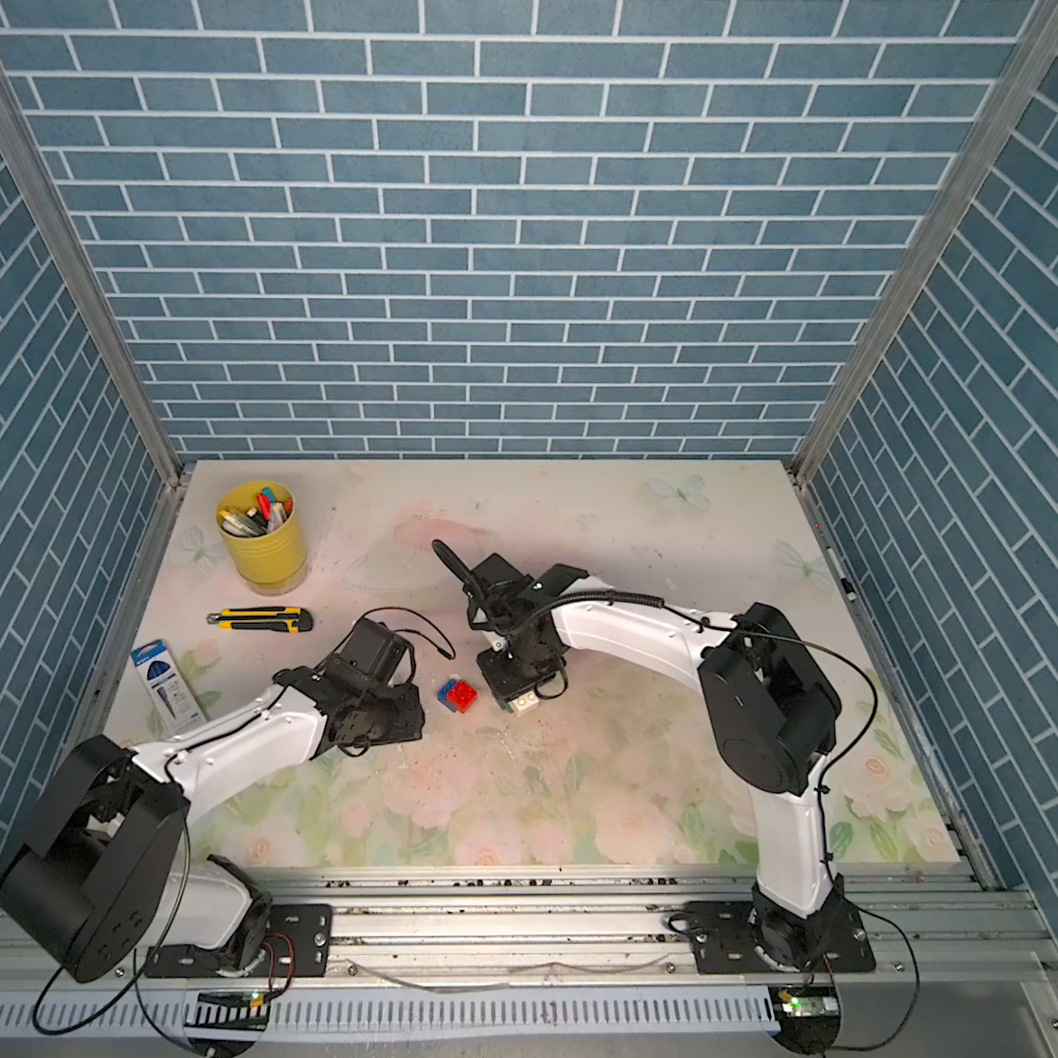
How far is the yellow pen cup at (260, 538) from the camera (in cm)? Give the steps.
Endpoints: (251, 482), (270, 595)
True size ≈ 17.8 cm
Apparent size = √((270 − 251)² + (595 − 482)²) = 115 px
Focal length ≈ 660 px
Depth = focal length × true size / apparent size = 660 × 17.8 / 115 = 102.2 cm
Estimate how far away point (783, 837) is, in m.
0.595
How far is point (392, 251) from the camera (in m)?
0.951
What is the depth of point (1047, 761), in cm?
76.1
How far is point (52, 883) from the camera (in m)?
0.430
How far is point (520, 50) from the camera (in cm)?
75.9
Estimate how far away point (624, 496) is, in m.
1.204
